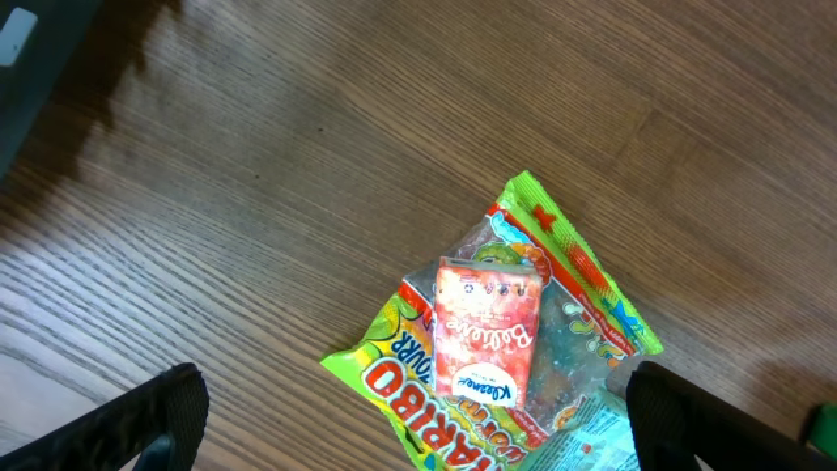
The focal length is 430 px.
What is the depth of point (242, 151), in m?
0.24
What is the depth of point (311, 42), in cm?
23.9
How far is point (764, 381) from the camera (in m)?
0.29
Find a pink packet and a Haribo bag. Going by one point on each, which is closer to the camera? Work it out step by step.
Pink packet: pixel (487, 292), depth ≈ 21.1 cm
Haribo bag: pixel (463, 433), depth ≈ 25.3 cm
Depths: 21.1 < 25.3
Closer to the camera: pink packet
